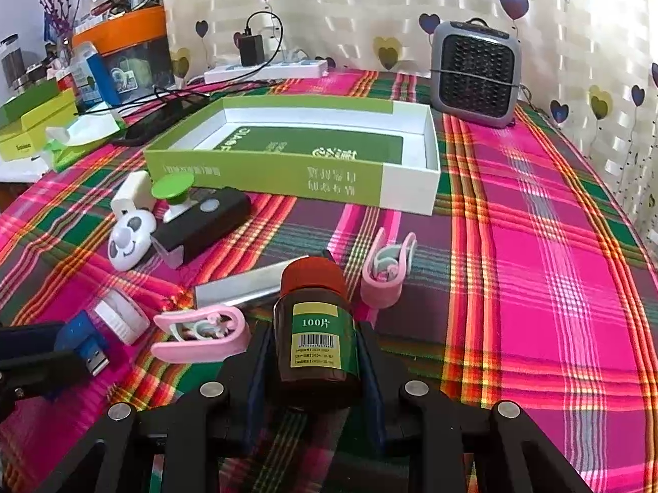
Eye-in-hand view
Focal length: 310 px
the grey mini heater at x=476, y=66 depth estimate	11.3 inches
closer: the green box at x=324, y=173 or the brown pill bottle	the brown pill bottle
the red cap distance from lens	4.7 inches
